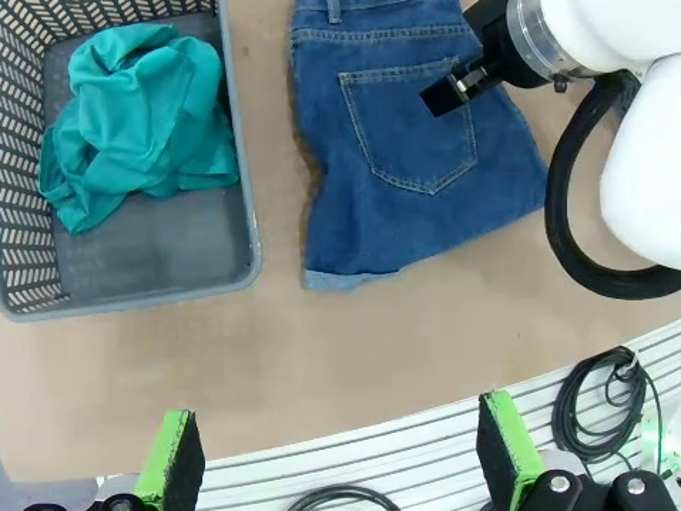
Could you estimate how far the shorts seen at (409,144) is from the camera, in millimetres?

That's 496 millimetres.

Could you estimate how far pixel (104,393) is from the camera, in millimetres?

That's 475 millimetres.

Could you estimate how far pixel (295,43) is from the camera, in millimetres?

That's 467 millimetres.

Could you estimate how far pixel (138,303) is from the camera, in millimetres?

That's 362 millimetres.

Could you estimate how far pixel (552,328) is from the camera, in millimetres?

That's 540 millimetres.

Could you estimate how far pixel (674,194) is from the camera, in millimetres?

That's 237 millimetres.

